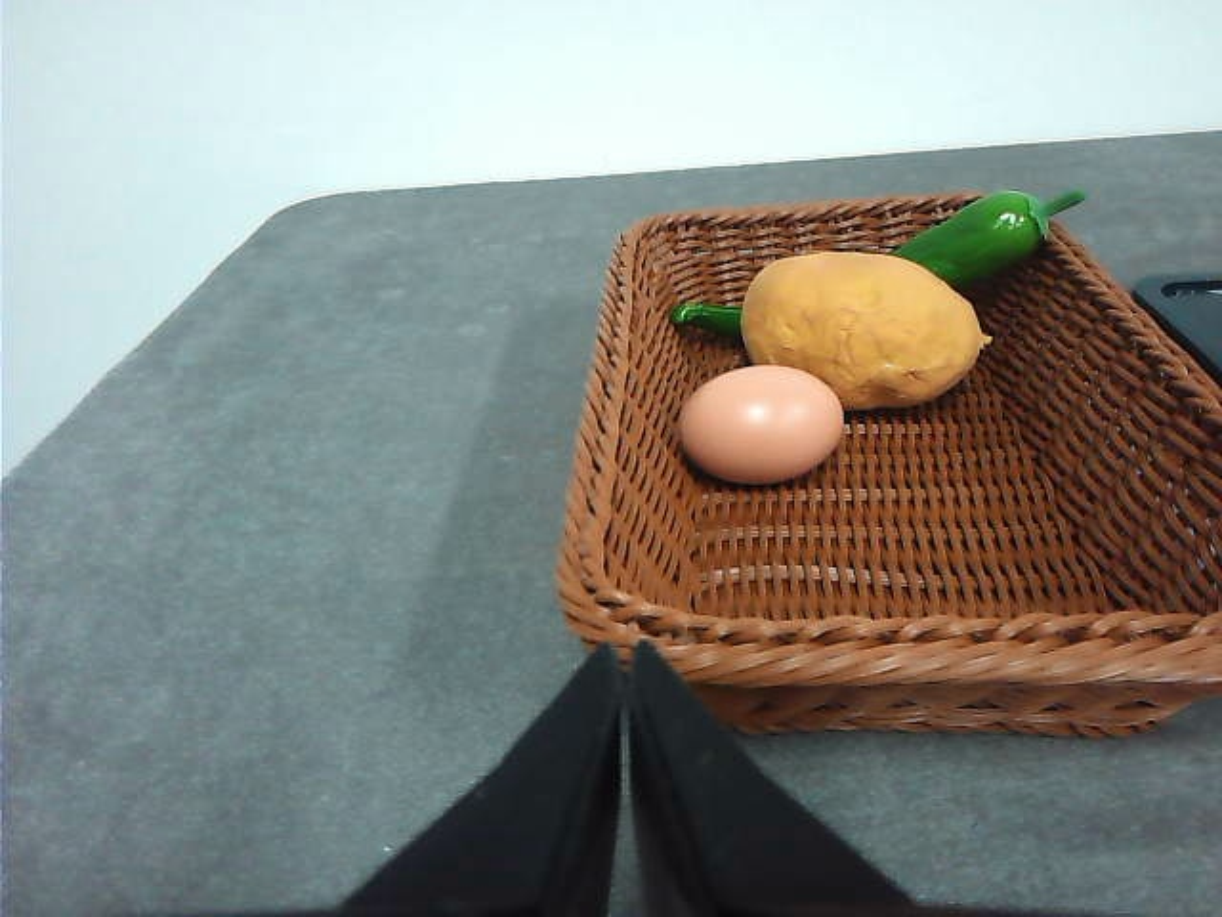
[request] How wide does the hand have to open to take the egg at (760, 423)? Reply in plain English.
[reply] It's about 5.9 centimeters across.
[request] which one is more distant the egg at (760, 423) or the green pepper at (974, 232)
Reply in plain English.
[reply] The green pepper is further away.
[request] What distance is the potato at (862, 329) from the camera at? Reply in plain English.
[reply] It's about 32.4 centimeters away.
